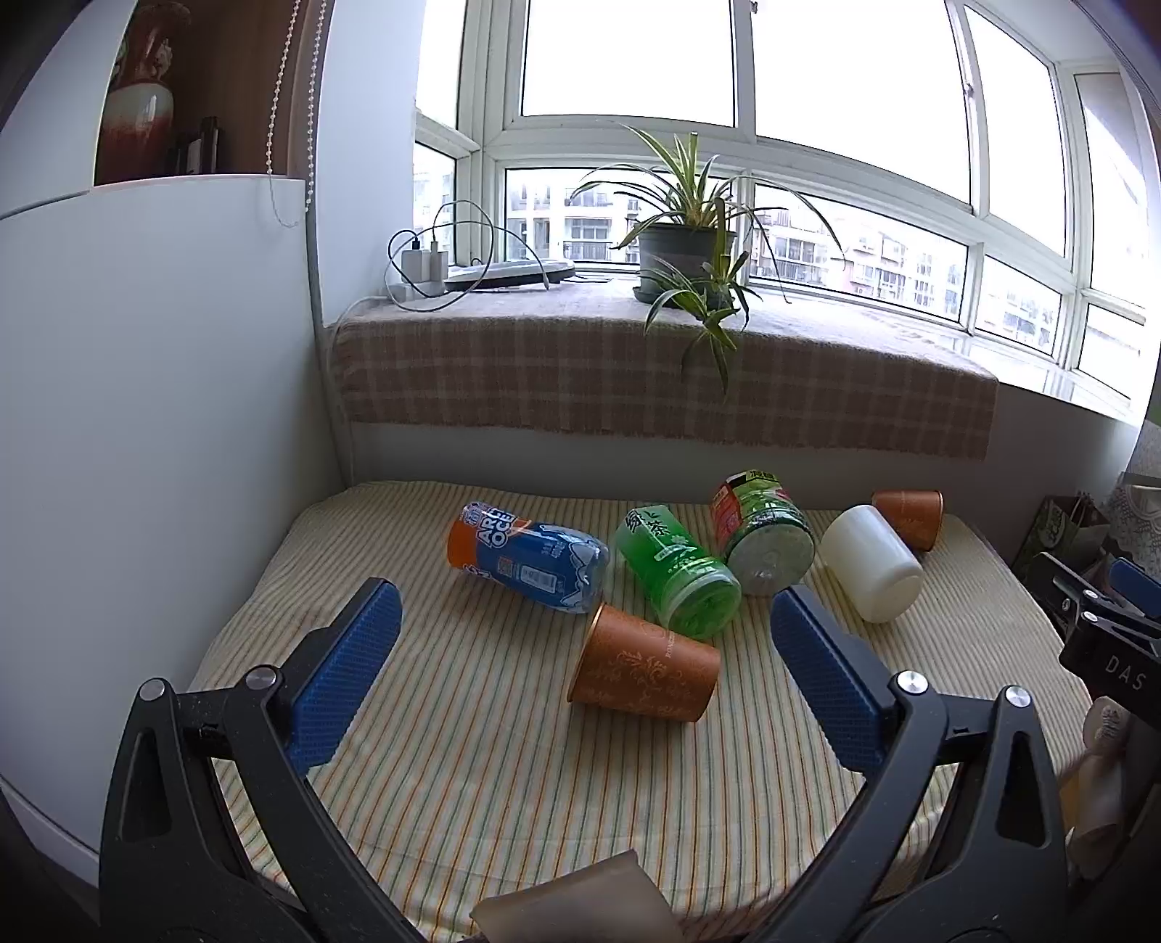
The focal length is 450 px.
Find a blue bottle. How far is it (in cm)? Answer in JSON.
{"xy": [534, 556], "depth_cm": 33.4}
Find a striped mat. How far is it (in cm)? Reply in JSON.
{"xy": [509, 762], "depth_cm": 23.2}
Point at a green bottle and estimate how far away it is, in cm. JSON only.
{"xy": [675, 570], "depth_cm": 31.8}
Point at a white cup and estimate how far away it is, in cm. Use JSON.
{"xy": [871, 563], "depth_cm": 31.7}
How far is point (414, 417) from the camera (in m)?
0.530
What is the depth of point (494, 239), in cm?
111.2
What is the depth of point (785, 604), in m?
0.099
